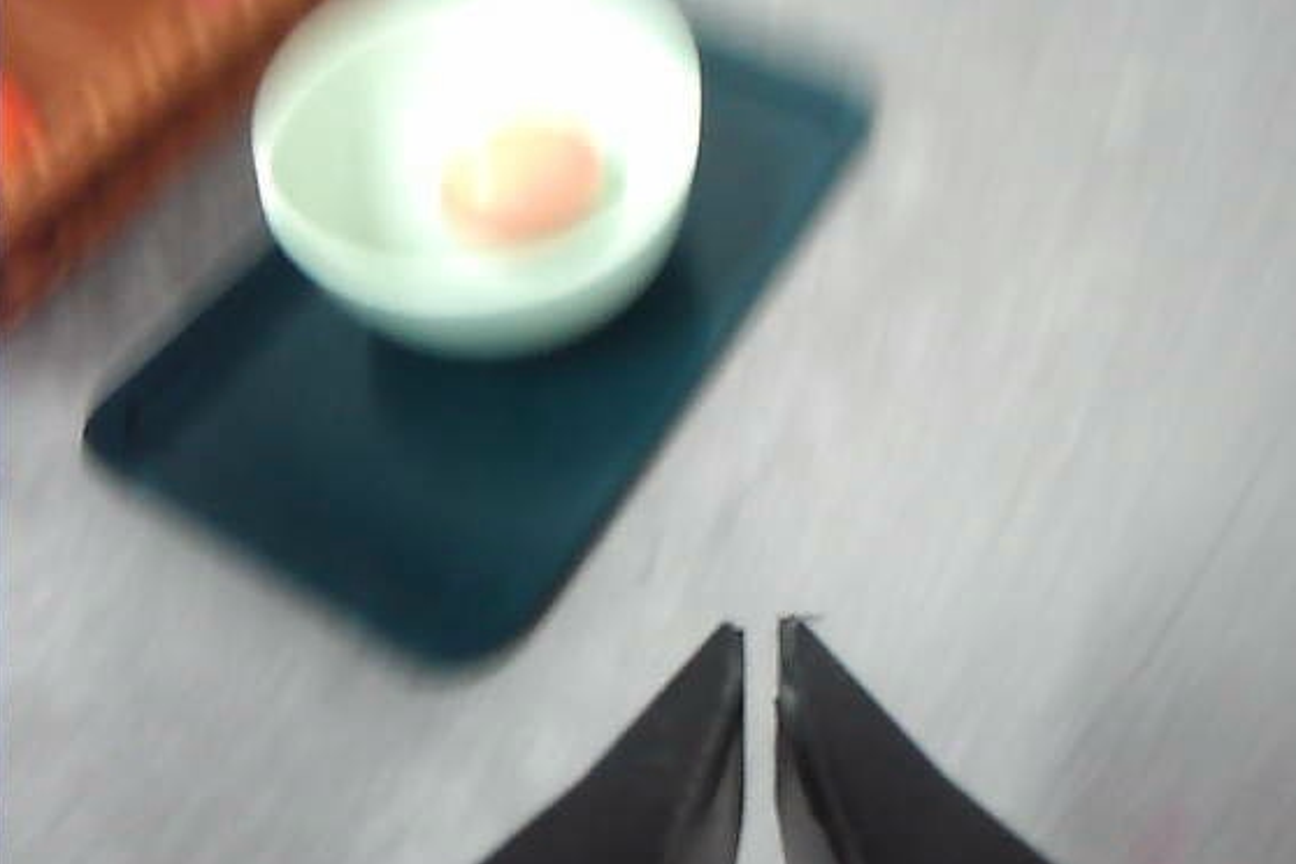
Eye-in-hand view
In reality, the egg is 2 inches wide.
The distance between the camera and the pale green bowl comes out to 14 inches.
